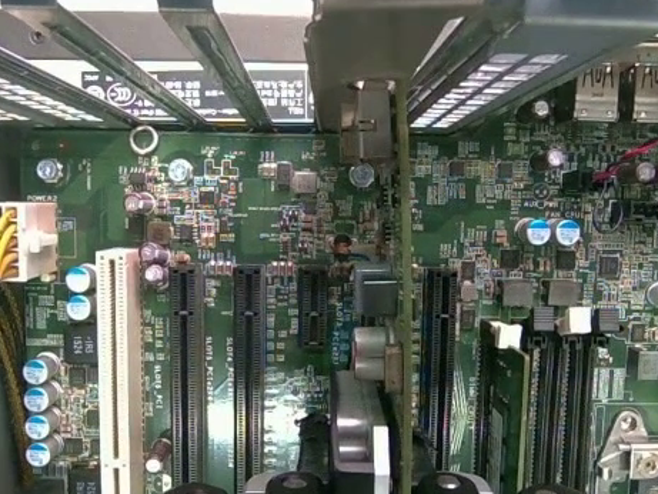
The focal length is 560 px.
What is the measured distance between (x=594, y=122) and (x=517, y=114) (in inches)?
0.90

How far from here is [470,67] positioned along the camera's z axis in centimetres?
9.7

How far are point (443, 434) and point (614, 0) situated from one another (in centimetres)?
14.3

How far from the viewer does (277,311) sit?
18.4cm

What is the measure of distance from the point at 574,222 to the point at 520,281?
2.5cm

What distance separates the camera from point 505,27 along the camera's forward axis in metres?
0.077

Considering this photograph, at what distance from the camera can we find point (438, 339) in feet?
0.589

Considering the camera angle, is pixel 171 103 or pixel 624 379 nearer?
pixel 171 103

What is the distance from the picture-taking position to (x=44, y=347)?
0.182 m

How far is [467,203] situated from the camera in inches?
7.23

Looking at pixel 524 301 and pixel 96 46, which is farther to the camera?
pixel 524 301

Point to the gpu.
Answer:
(400,326)

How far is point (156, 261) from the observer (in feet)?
0.576

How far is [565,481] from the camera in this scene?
18.8 centimetres

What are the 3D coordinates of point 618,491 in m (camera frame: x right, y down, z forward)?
(0.099, 0.084, 0.189)

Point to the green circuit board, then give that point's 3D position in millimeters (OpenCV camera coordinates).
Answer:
(243, 212), at (-28, -11, 182)

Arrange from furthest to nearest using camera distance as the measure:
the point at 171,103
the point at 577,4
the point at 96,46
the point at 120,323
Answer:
1. the point at 120,323
2. the point at 171,103
3. the point at 96,46
4. the point at 577,4

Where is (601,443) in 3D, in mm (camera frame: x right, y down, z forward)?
(93, 67, 189)

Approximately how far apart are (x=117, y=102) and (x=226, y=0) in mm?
78
